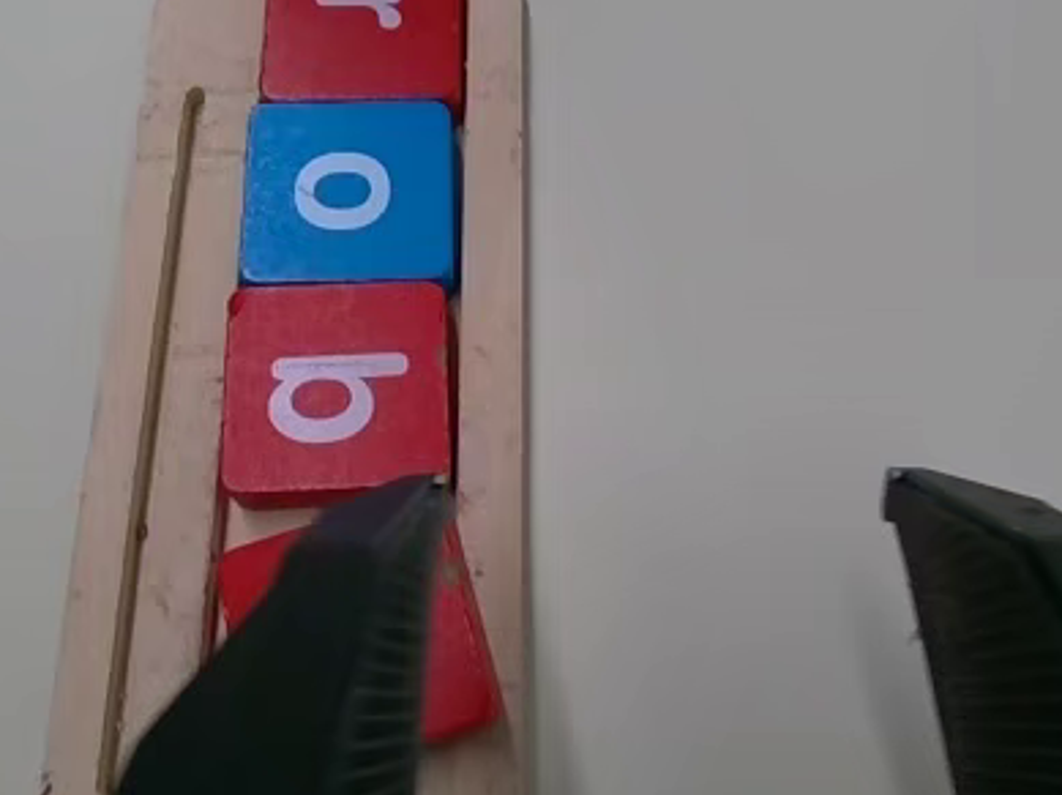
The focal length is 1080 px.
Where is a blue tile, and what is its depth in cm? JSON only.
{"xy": [350, 203], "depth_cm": 15.5}
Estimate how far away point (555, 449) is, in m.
0.151
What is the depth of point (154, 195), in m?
0.158
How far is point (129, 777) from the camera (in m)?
0.064
